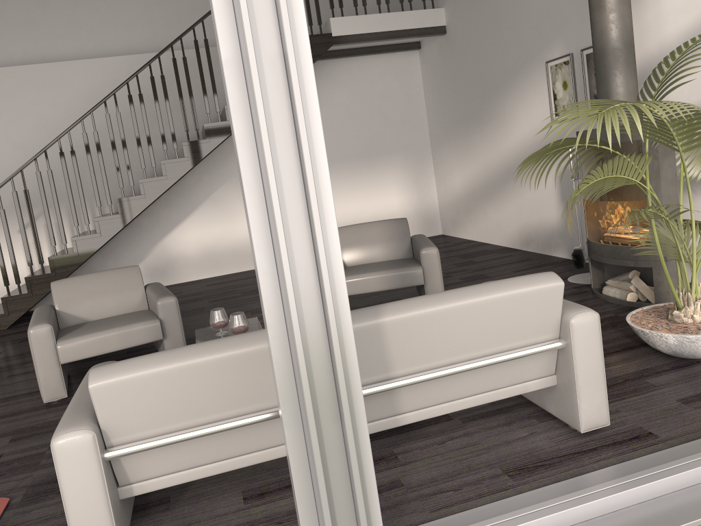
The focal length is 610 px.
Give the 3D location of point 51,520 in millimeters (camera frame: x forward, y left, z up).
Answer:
(2494, 1229, -1153)

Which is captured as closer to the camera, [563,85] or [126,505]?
[126,505]

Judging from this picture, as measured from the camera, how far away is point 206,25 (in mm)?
8873

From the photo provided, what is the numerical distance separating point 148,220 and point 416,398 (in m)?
6.31

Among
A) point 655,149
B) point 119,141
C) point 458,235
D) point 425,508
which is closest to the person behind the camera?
point 425,508

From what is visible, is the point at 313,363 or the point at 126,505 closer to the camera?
the point at 313,363

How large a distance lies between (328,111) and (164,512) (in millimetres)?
6675

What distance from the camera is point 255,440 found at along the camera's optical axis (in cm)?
226

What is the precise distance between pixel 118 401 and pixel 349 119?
6.90 meters

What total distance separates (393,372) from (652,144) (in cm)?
254

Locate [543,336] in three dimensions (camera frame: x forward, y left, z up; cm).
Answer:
(249, -79, -40)

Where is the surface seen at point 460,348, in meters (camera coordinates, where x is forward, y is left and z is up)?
(2.38, -0.43, -0.43)

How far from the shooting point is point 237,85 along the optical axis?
1632 mm

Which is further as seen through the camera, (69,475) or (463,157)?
(463,157)

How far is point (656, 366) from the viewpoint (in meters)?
3.12

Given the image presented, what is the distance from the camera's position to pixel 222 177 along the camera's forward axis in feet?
26.7

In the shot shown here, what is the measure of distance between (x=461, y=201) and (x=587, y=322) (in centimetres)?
584

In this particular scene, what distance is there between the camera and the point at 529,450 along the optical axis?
2.48 metres

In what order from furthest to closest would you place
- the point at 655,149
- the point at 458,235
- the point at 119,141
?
1. the point at 458,235
2. the point at 119,141
3. the point at 655,149

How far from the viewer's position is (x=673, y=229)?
3.14 metres

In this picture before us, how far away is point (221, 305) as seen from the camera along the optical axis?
625 centimetres

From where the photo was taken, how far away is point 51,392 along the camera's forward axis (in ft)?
12.8

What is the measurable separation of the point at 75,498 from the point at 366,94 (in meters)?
7.26
